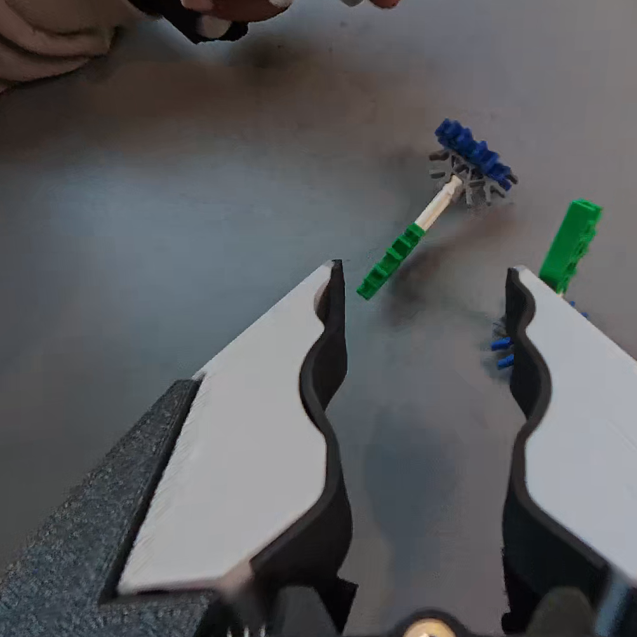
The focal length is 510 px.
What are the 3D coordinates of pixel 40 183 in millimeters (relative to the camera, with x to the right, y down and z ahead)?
(-136, -69, 303)

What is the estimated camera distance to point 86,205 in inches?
11.29

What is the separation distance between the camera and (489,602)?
0.526 ft

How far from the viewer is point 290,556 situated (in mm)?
68

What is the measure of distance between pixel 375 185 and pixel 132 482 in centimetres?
18.0

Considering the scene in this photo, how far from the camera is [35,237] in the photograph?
0.290m

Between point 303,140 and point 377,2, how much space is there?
0.235ft

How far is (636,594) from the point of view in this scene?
5.4 centimetres

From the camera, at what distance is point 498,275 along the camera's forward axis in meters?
0.196

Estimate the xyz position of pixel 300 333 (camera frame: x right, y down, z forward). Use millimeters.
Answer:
(-2, 3, 109)

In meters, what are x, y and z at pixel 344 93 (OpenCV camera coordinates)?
(0.016, -0.110, 0.255)

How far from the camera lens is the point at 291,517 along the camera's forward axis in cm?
7.1

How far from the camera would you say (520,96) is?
8.61 inches

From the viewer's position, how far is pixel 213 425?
89 mm
